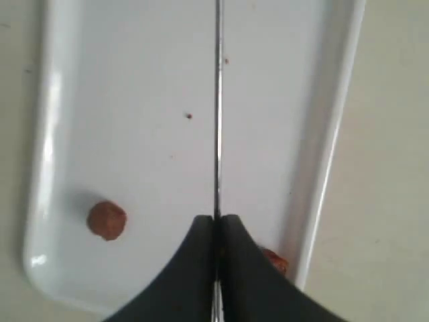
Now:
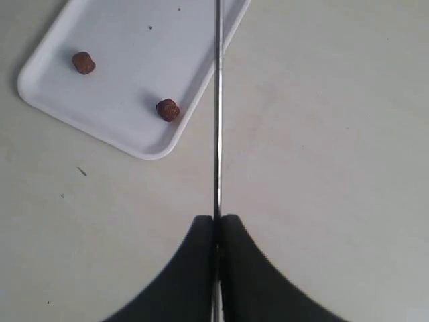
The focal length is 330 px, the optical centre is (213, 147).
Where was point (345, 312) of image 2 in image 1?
out of view
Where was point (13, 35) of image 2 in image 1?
out of view
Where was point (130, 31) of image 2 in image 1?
[159, 135]
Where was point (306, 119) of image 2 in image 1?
out of view
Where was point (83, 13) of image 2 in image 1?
[76, 125]
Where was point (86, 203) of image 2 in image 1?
out of view
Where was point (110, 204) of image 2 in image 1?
out of view
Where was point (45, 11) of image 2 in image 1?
[21, 139]
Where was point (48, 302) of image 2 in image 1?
out of view
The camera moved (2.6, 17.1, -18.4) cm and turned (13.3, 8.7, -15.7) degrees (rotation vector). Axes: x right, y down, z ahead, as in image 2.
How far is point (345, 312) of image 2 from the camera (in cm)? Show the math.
Match in image 1: out of view, so can't triangulate
Estimated depth ≈ 34.8 cm
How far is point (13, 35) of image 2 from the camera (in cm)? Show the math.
Match in image 1: out of view, so can't triangulate
Estimated depth ≈ 40.0 cm
